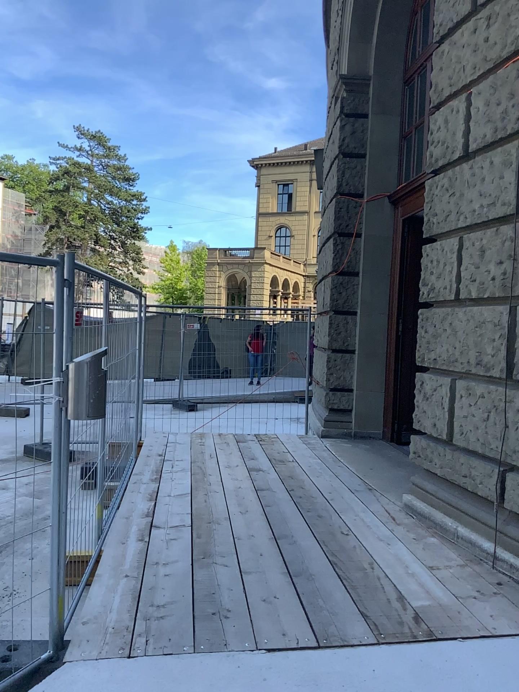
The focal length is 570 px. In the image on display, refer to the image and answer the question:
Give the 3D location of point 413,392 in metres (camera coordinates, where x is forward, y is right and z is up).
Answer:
(4.59, 1.24, -0.43)

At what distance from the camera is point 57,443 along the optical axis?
2539mm

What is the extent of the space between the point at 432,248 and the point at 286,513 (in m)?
2.32

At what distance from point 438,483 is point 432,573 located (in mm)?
978

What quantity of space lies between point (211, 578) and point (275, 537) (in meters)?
0.74

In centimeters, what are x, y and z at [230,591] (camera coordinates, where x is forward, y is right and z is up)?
(308, -15, -136)

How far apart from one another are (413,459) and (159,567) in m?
2.17

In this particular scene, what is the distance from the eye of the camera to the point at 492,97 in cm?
373

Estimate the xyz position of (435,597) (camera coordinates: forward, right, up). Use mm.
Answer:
(3064, 942, -1380)

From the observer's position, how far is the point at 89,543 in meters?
4.02

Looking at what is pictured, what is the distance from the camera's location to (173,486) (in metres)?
4.96

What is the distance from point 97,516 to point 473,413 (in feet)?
8.39

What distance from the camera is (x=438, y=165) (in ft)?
14.6

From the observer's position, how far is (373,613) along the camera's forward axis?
9.47ft

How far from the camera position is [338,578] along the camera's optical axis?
3.27 meters

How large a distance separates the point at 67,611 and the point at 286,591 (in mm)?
1131

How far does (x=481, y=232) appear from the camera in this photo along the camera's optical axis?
3.71 m

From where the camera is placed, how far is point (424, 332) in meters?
4.50
